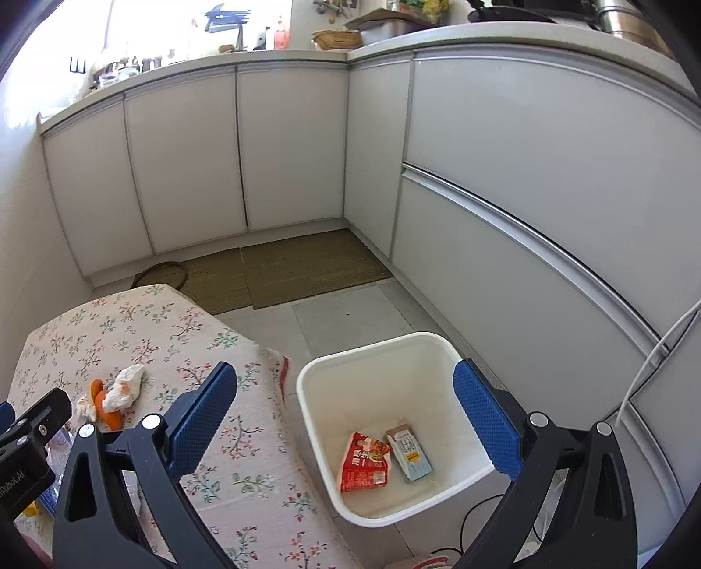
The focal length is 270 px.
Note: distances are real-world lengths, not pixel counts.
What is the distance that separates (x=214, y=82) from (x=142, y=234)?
623mm

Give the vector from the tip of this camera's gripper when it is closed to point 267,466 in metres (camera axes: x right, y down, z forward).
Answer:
(-0.083, 0.149, 0.102)

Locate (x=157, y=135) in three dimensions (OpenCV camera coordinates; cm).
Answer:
(-63.5, -52.0, 63.6)

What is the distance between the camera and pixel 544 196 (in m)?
0.335

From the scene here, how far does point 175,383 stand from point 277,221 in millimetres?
849

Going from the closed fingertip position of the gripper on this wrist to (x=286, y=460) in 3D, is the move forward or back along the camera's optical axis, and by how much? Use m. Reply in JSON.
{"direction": "forward", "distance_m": 0.115}

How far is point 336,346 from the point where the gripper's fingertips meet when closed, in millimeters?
593

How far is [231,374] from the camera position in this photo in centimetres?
9.7

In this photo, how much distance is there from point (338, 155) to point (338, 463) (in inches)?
39.67

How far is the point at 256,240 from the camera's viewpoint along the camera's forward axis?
107.7 cm

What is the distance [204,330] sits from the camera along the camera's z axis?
38.8 cm

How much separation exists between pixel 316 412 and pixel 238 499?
0.197 m

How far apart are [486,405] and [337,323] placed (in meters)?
0.707

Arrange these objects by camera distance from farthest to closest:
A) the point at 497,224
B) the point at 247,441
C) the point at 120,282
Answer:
the point at 120,282
the point at 497,224
the point at 247,441

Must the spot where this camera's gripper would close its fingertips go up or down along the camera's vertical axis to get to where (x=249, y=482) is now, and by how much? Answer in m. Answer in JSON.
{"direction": "down", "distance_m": 0.164}

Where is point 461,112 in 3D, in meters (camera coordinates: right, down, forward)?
(0.240, -0.366, 0.432)

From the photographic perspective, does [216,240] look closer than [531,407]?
No

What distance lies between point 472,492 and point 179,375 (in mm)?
587

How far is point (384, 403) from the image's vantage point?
450 millimetres

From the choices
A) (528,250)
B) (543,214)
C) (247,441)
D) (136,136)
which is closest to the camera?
(247,441)

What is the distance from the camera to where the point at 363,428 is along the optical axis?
0.494 metres

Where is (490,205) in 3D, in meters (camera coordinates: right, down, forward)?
(0.281, -0.163, 0.450)

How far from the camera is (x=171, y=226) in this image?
2.802 ft

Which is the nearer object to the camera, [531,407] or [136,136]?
[531,407]

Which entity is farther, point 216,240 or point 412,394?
point 216,240

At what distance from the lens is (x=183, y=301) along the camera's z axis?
1.410 ft

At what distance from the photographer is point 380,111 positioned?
0.686m
